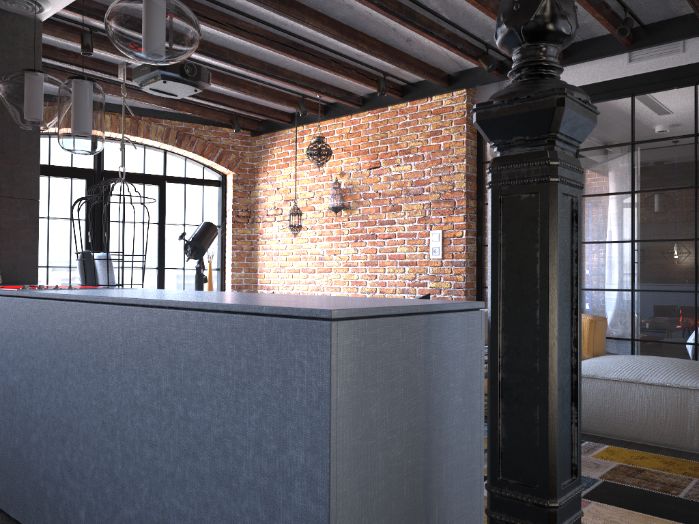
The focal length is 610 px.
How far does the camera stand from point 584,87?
4849mm

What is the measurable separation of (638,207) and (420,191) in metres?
1.88

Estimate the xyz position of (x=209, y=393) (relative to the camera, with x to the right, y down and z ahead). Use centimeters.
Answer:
(-33, 30, 143)

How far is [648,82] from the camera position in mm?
4534

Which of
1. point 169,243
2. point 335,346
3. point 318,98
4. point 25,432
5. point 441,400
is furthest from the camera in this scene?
point 169,243

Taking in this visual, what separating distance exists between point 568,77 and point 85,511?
15.2 feet

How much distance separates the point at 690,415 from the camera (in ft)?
10.3

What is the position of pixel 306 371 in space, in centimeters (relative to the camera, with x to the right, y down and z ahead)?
(-9, 21, 122)

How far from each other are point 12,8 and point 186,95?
1.18 metres

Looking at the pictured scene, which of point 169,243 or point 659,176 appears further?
point 169,243

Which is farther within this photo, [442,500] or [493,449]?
[442,500]

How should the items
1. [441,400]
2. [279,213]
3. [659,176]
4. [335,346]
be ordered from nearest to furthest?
[335,346]
[441,400]
[659,176]
[279,213]

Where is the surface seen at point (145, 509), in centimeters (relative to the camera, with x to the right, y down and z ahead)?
(-54, 65, 161)

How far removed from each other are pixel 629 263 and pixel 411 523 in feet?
12.7

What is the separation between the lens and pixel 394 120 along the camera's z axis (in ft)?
19.3

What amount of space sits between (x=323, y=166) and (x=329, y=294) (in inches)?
54.3

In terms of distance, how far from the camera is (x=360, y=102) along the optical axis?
6.09m

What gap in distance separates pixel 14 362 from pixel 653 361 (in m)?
3.38

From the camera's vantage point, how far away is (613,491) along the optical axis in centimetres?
254

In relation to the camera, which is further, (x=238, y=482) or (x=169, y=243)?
(x=169, y=243)

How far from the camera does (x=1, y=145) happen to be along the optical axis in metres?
3.44

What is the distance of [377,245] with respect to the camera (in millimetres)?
5994

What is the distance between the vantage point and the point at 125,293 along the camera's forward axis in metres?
2.04
